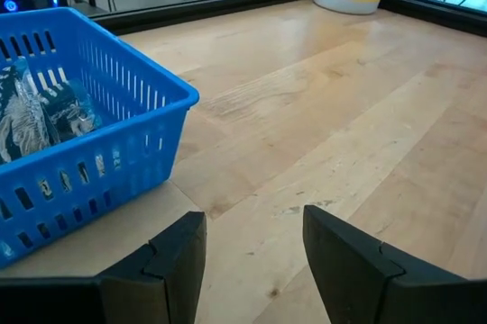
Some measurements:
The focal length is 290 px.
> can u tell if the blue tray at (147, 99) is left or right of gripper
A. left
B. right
A
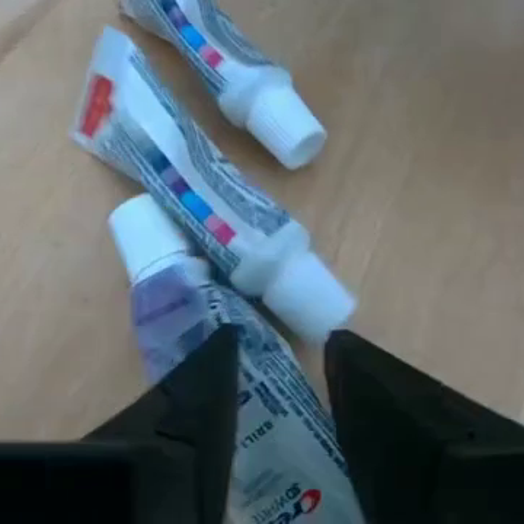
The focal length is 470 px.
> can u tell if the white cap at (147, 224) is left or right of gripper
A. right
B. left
B
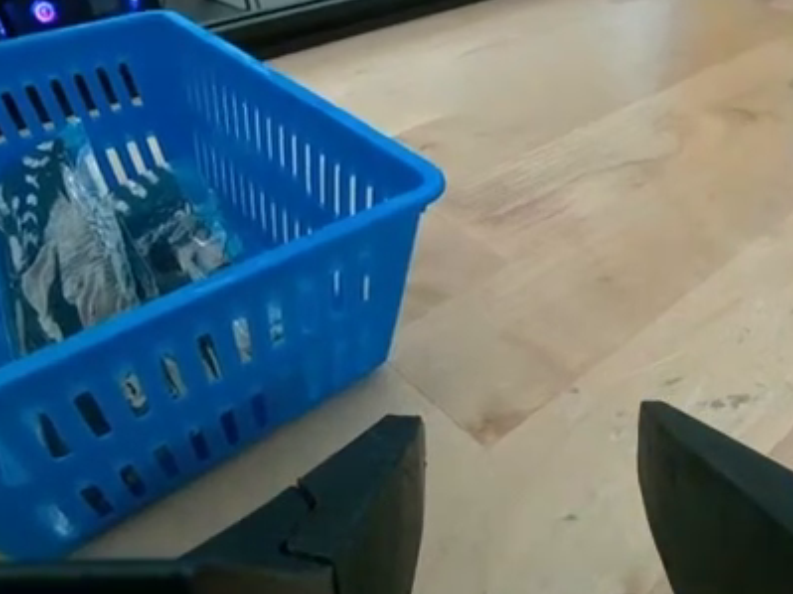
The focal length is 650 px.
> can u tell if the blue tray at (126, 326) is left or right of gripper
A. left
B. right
A
